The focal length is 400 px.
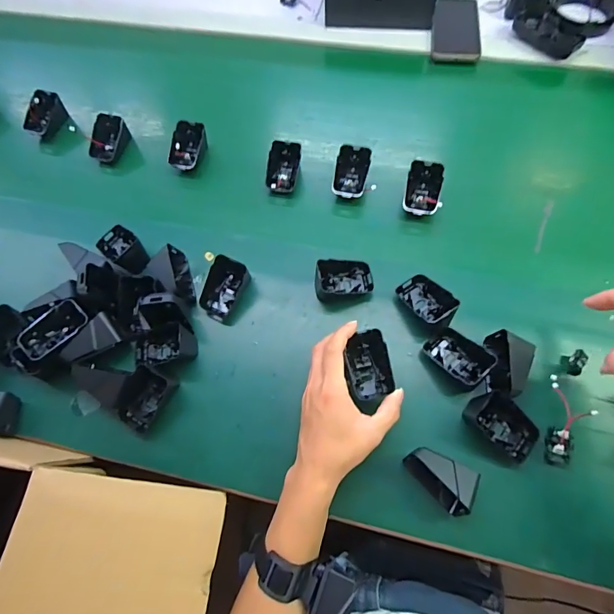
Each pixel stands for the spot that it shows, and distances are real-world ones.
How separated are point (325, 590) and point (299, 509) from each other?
7.4 centimetres

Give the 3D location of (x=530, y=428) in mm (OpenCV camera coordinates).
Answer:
(227, 123, 407)

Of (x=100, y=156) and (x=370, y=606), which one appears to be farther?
(x=100, y=156)

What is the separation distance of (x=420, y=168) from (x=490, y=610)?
547 mm

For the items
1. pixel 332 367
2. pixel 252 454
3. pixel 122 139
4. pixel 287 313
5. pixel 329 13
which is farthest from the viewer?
pixel 329 13

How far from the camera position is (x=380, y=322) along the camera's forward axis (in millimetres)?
477

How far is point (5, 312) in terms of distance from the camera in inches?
18.23

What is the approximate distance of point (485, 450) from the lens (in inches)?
16.30

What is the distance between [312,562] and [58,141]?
691 mm

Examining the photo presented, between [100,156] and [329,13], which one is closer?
[100,156]

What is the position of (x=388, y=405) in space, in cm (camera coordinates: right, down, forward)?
(7.9, 9.6, 38.9)

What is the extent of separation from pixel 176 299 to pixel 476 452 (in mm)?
359

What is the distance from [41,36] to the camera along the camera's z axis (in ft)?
3.355

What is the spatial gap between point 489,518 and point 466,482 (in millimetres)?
64

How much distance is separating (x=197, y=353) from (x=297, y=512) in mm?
211

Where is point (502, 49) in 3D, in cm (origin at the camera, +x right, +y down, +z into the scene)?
(32.3, -42.4, 66.1)

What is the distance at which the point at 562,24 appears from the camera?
2.089 ft

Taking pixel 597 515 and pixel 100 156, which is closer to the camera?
pixel 597 515

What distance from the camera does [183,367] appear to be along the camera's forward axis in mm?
467

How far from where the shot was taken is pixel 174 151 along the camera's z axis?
1.839 ft

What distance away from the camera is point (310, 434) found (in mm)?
378

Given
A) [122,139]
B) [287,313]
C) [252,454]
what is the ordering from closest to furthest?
[252,454]
[287,313]
[122,139]

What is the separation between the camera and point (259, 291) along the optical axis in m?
0.496
